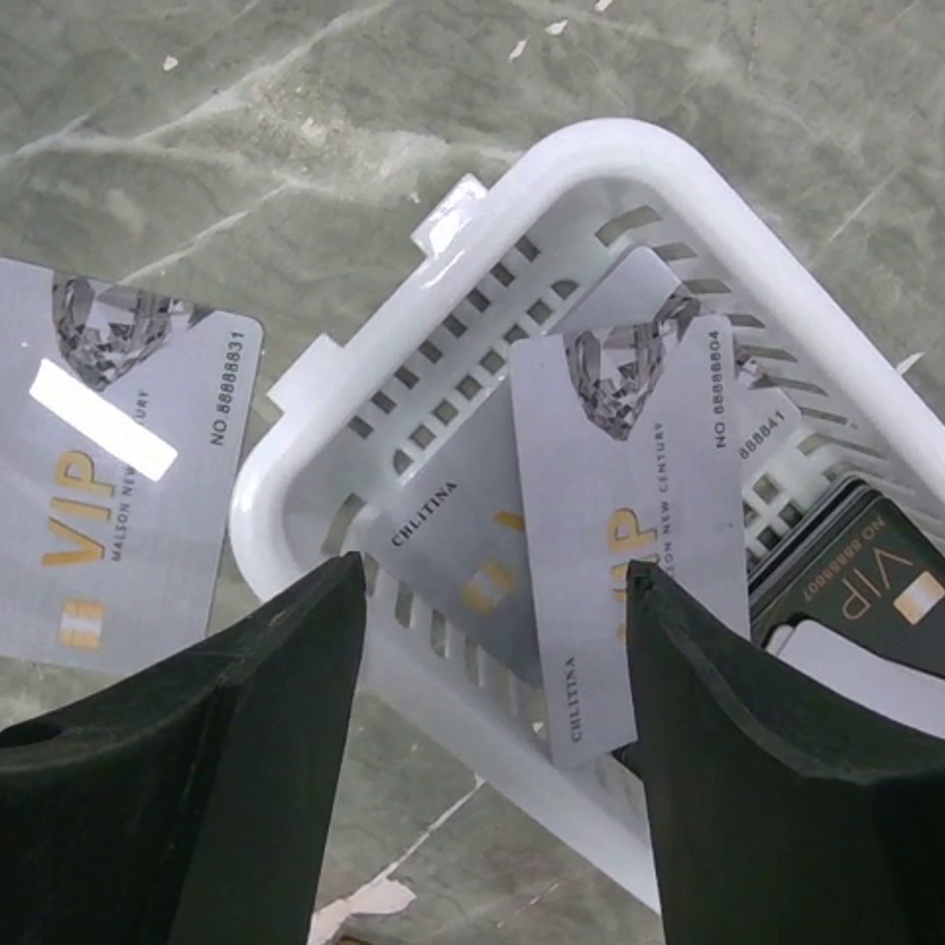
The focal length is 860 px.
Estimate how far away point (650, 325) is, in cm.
17.6
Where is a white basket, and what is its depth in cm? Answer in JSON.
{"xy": [613, 188], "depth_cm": 14.6}
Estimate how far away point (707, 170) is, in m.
0.142
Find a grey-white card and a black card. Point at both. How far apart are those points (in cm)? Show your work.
Grey-white card: at (115, 373), depth ≈ 17.6 cm
Black card: at (873, 585), depth ≈ 19.6 cm
Gap in the image plane ≈ 17.1 cm
Depth gap = 19.6 − 17.6 = 2.0 cm
Total distance = √(gap in the image plane² + depth gap²) = √(17.1² + 2.0²) = 17.2 cm
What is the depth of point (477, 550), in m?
0.184
